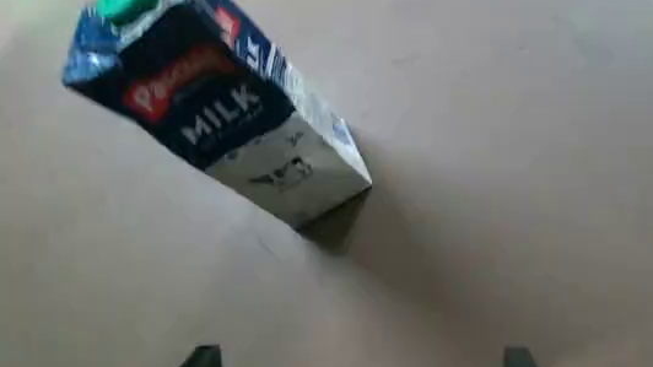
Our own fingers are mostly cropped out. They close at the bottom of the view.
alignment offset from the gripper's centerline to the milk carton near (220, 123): 8.5 cm left and 7.6 cm up
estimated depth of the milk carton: 25.6 cm
